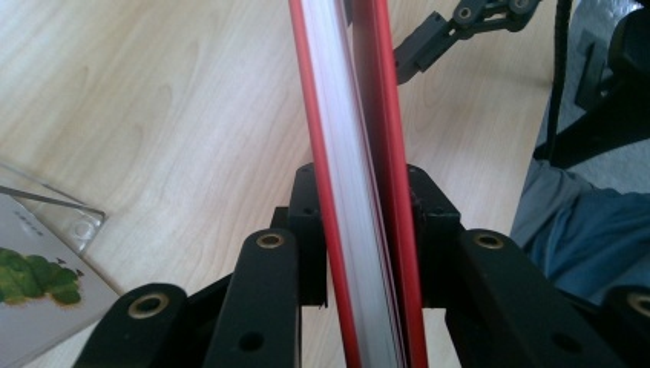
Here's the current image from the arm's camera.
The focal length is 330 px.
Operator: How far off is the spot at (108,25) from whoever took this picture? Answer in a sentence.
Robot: The spot at (108,25) lies at roughly 28.8 centimetres from the camera.
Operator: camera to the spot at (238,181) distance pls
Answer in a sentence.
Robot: Seen from the camera, the spot at (238,181) lies at a depth of 28.6 centimetres.
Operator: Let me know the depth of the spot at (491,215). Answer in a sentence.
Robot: The picture puts the spot at (491,215) at a depth of 33.1 centimetres.
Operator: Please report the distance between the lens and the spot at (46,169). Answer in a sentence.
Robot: In camera coordinates, the spot at (46,169) has a depth of 25.6 centimetres.
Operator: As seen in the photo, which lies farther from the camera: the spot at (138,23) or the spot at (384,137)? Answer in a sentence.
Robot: When the spot at (138,23) and the spot at (384,137) are compared by camera distance, the farther is the spot at (138,23).
